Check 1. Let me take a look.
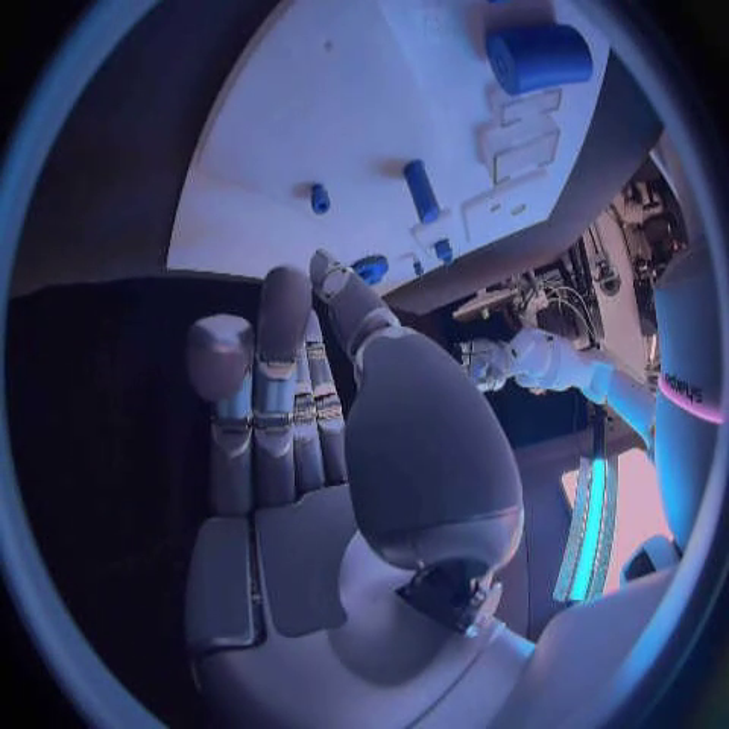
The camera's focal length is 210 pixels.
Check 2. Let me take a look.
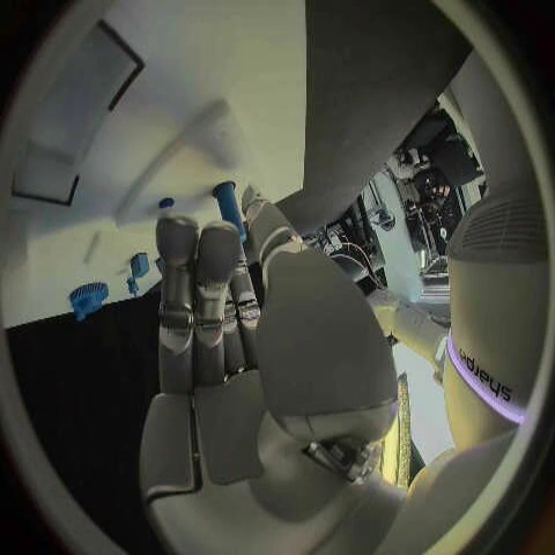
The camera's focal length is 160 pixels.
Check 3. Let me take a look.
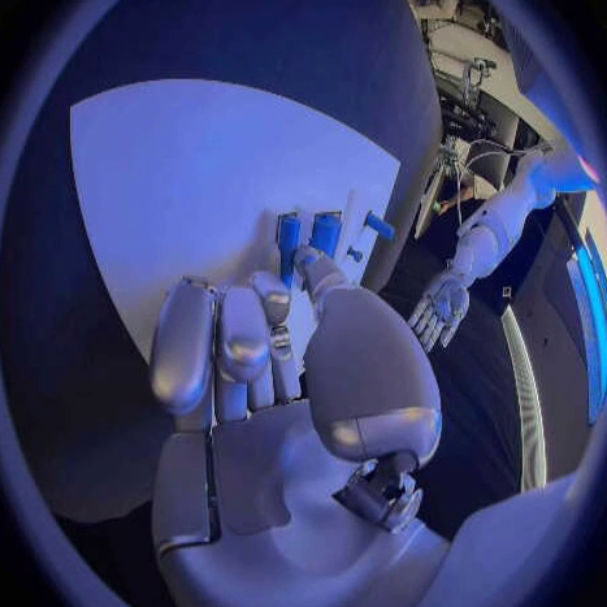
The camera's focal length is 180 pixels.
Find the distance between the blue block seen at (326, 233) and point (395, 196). About 11.1 in
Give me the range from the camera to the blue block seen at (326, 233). About 5.7 in
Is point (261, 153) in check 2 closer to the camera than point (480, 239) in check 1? Yes
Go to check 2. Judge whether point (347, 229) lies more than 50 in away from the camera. No
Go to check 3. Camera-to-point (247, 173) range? About 3.8 in
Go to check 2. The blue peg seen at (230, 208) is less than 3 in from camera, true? No
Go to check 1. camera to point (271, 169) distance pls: About 4.0 in
